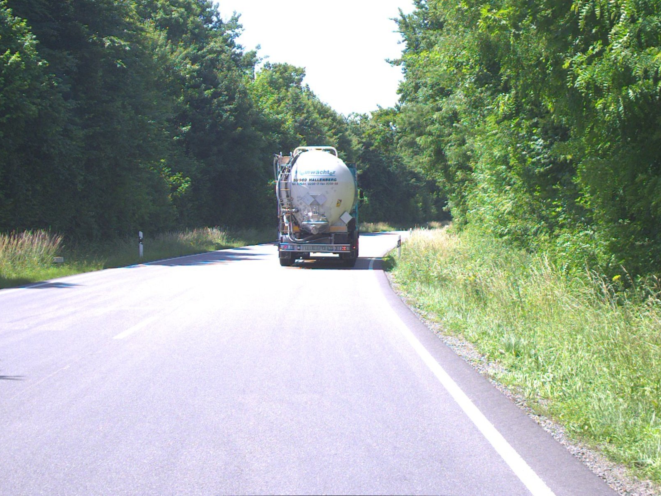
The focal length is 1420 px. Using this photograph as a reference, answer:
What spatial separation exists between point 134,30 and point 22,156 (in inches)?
505

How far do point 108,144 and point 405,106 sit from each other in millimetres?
26166

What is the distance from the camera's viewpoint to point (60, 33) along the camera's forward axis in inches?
2085

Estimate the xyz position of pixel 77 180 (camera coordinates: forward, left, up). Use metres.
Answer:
(49.65, 8.90, 2.35)

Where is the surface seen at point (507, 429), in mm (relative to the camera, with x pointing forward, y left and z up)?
(10528, -1317, -1337)

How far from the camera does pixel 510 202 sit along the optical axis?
143 feet

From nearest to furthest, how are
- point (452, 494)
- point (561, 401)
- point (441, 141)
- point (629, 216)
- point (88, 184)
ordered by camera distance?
point (452, 494), point (561, 401), point (629, 216), point (88, 184), point (441, 141)

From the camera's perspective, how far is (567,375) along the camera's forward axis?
1376cm

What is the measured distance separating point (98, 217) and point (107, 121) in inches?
208

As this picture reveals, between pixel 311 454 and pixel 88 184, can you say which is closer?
pixel 311 454

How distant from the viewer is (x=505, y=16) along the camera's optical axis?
24.5 meters

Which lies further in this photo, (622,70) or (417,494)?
(622,70)

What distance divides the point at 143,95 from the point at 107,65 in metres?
10.1

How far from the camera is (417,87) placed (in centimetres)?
7057

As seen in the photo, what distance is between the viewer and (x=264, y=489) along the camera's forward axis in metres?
8.09

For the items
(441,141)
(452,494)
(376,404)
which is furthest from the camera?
(441,141)

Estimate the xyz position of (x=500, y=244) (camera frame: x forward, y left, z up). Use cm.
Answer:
(4742, -570, 12)

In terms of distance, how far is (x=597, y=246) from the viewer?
27228 mm

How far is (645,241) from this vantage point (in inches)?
997

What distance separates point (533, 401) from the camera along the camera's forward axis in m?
12.6

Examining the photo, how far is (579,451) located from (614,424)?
3.61 ft

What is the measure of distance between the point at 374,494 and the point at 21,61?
37305 millimetres

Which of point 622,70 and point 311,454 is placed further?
point 622,70
